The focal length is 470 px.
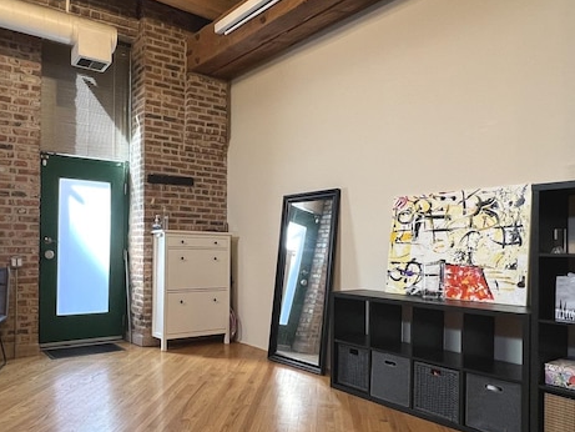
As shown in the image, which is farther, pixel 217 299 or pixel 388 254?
pixel 217 299

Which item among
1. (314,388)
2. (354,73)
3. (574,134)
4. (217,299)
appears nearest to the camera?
(574,134)

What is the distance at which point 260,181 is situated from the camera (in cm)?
518

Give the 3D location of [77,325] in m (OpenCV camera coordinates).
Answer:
(-2.31, 1.20, 4.89)

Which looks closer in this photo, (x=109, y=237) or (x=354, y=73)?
(x=354, y=73)

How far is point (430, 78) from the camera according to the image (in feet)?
12.1

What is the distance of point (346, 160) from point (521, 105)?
4.83 feet

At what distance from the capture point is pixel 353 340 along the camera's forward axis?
3.53m

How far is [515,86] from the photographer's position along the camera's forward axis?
321 centimetres

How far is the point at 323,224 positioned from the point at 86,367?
252 centimetres

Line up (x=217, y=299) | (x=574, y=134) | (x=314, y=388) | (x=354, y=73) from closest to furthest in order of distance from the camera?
1. (x=574, y=134)
2. (x=314, y=388)
3. (x=354, y=73)
4. (x=217, y=299)

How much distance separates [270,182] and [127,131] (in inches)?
71.5

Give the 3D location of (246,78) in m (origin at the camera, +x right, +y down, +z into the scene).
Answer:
(-0.49, -1.60, 5.50)

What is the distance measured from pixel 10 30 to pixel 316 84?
9.83 feet

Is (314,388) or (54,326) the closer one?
(314,388)

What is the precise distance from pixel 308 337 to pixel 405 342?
102 centimetres

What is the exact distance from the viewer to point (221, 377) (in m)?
3.79

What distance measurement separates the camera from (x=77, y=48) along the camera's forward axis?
4387mm

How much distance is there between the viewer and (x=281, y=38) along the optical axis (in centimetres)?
461

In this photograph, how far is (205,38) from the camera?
16.9 ft

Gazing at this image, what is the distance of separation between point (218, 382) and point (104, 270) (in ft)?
7.40

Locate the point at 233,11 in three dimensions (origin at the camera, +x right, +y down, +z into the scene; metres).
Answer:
(-0.51, -1.88, 4.40)

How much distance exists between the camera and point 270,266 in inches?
195
